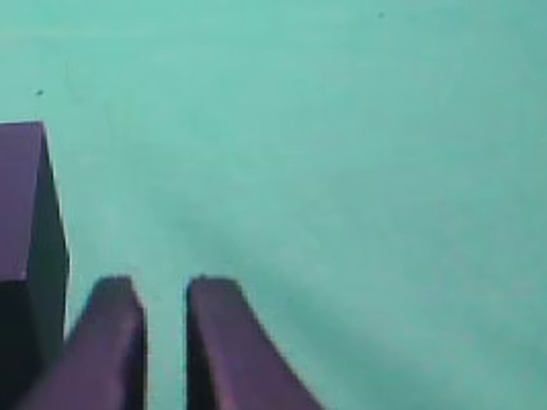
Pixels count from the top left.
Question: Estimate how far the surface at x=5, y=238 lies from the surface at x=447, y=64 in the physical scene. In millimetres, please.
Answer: Approximately 192 mm.

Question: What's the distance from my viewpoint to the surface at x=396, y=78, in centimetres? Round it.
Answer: Approximately 36 cm.

